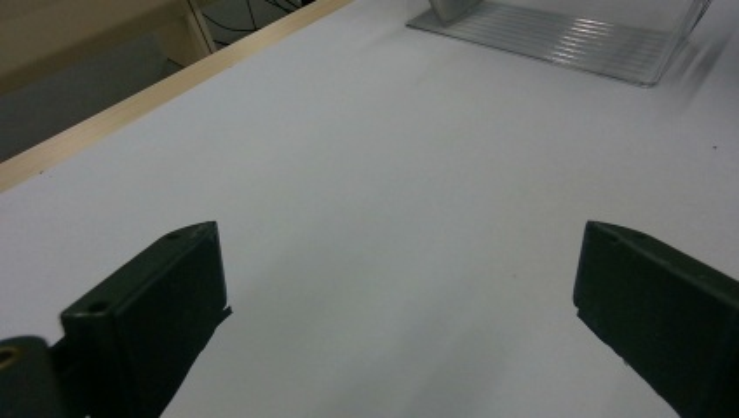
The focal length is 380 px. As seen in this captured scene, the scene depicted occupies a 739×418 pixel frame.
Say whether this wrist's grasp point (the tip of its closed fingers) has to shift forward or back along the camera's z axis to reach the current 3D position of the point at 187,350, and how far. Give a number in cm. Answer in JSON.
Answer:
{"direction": "back", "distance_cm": 3.9}

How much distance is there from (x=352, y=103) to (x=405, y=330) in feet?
0.704

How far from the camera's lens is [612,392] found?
166 mm

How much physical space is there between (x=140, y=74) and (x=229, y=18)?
52.5 centimetres

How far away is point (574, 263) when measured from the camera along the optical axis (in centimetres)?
21.0

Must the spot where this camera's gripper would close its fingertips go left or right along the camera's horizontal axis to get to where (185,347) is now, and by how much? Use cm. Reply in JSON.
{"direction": "left", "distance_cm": 4.6}

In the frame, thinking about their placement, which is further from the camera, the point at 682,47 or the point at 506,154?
the point at 682,47

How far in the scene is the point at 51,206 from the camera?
0.281m

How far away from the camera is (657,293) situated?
72mm

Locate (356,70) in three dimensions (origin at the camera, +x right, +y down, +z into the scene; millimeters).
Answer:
(-13, -138, 376)

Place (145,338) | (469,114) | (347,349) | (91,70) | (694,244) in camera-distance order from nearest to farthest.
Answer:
(145,338)
(347,349)
(694,244)
(469,114)
(91,70)

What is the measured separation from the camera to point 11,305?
22.3 cm

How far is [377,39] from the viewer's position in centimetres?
41.7

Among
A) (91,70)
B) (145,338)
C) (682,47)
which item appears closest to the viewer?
(145,338)

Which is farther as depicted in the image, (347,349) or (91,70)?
(91,70)

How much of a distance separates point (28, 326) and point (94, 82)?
2.118 m

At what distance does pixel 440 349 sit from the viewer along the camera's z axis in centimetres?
18.6

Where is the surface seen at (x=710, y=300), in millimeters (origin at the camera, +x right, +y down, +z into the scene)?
(56, 15, 62)

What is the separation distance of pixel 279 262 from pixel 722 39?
43.6 cm

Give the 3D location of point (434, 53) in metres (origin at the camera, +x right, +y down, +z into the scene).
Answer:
(0.066, -0.160, 0.385)

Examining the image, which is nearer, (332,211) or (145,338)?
(145,338)

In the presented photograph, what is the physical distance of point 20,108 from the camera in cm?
171.2

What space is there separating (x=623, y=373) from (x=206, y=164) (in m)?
0.297

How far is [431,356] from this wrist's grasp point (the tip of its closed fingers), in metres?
0.097

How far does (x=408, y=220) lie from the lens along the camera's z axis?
242mm

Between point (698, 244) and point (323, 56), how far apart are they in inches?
13.93

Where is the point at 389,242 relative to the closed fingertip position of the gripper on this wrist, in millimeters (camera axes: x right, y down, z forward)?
(2, 13, 118)
